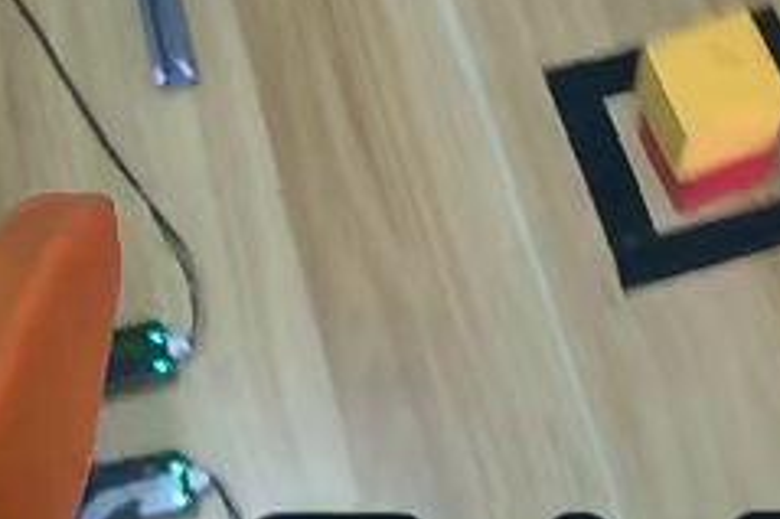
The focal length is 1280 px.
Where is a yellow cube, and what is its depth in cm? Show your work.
Location: (716, 102)
Edges: (644, 121), (777, 68)
Span in pixels = sqrt((777 - 644)^2 + (121 - 68)^2) = 143 px
True span ≈ 5.3 cm
Depth = focal length * true span / span in pixels = 1280 * 5.3 / 143 = 47.4 cm
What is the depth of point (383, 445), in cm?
48.6
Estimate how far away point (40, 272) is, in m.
0.121
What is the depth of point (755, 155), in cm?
48.2
